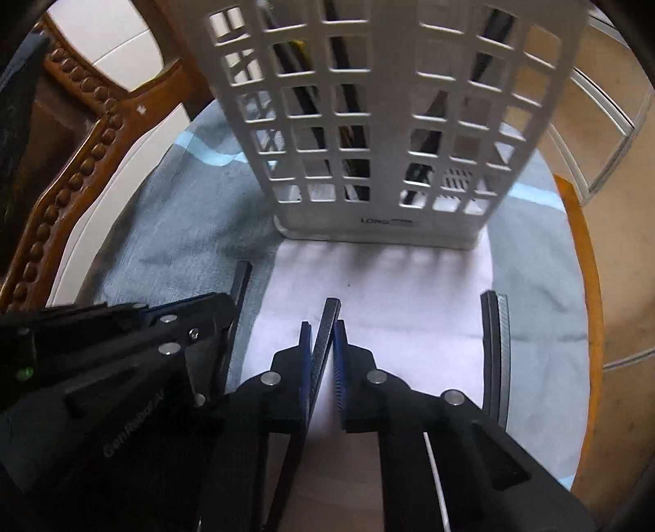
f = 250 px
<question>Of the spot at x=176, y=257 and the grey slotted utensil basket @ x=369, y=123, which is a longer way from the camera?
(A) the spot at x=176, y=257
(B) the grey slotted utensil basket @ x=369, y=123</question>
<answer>(A) the spot at x=176, y=257</answer>
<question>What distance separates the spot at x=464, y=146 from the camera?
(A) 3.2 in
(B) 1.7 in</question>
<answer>(A) 3.2 in</answer>
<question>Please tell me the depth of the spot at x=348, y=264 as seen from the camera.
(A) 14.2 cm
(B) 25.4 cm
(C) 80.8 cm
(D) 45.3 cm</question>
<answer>(A) 14.2 cm</answer>
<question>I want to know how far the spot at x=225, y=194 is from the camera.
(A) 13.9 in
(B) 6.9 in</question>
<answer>(B) 6.9 in</answer>
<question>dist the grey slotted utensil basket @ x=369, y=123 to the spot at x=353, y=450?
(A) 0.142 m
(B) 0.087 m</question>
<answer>(A) 0.142 m</answer>
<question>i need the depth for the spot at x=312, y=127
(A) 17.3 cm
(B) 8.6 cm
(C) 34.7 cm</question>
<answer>(B) 8.6 cm</answer>
